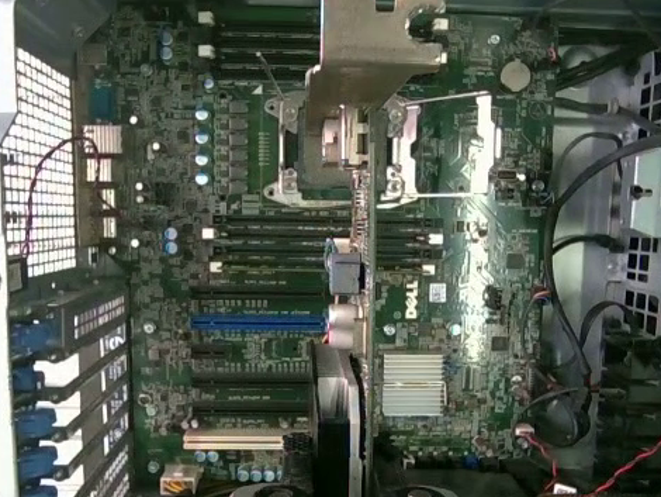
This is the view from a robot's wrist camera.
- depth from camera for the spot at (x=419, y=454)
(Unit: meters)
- 0.387 m
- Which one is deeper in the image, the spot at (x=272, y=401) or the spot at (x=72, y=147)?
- The spot at (x=272, y=401)
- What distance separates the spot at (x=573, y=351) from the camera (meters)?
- 0.392 m
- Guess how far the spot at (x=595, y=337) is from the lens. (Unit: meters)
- 0.392 m
